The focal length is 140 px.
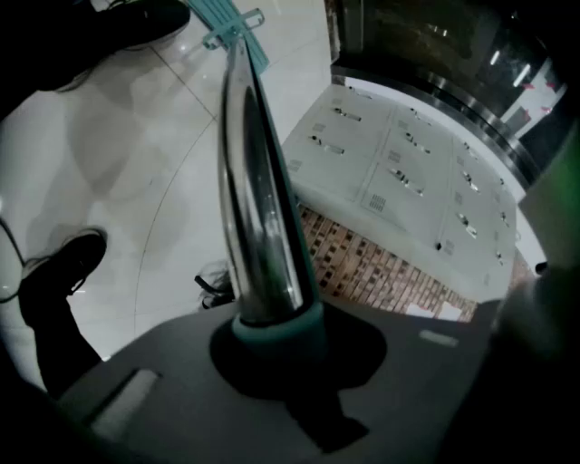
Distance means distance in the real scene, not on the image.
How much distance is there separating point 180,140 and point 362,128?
82.2cm

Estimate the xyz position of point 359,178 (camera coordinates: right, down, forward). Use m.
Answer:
(0.316, -0.240, 0.556)

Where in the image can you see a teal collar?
(276,328)

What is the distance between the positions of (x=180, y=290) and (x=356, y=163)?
3.255ft

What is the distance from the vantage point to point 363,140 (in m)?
0.577

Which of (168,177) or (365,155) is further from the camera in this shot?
(365,155)

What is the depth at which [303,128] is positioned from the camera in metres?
0.651

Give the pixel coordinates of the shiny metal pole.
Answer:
(258, 199)

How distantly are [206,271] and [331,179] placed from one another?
725 mm

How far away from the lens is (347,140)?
1.946 ft

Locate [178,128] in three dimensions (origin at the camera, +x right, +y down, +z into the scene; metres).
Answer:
(-0.293, -0.273, 0.251)

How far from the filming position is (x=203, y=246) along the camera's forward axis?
516 millimetres

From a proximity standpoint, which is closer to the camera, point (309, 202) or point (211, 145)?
point (211, 145)

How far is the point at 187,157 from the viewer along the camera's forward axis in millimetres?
316

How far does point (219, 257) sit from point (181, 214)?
0.311m

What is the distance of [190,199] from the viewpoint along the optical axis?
1.280 ft

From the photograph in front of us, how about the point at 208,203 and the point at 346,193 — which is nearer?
the point at 208,203

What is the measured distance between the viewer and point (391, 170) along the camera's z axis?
20.87 inches

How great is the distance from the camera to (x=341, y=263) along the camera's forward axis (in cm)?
88.7
